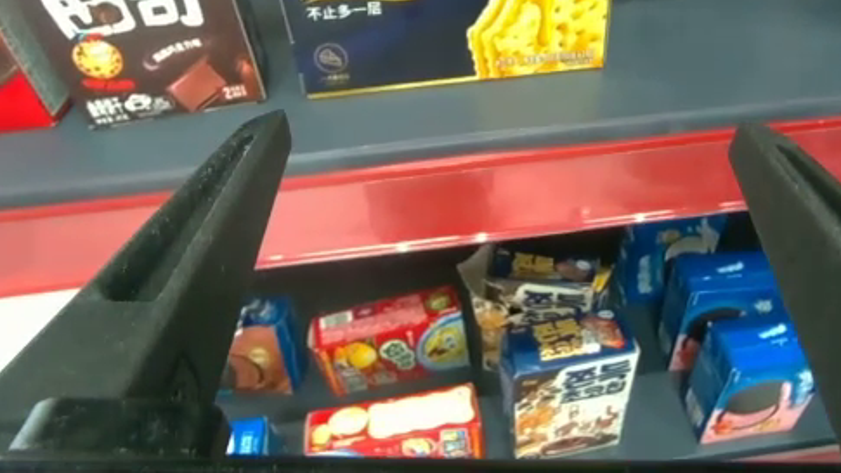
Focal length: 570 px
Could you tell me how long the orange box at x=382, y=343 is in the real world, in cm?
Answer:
Around 14.4cm.
